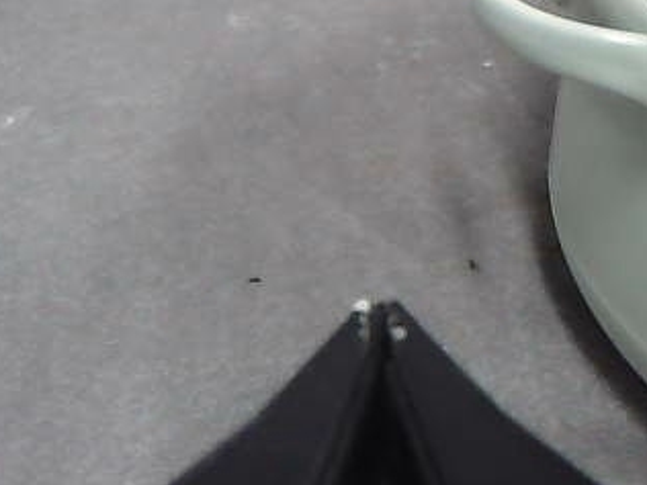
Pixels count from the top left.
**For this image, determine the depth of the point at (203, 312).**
roughly 30cm

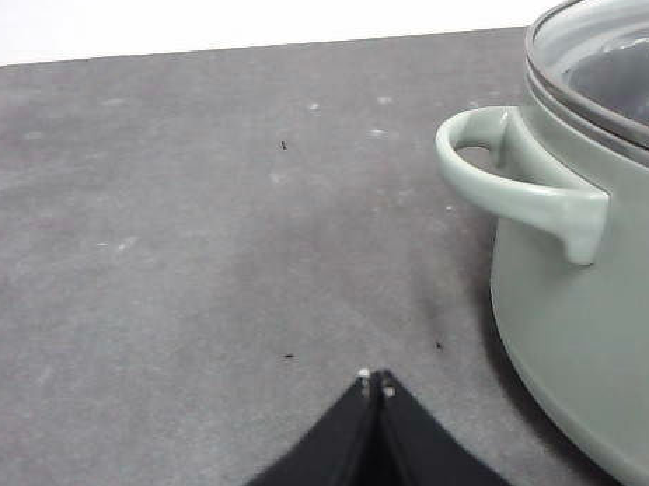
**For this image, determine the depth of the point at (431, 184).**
roughly 44cm

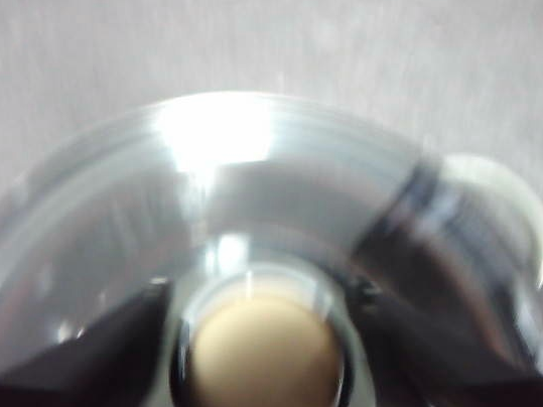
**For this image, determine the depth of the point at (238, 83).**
roughly 39cm

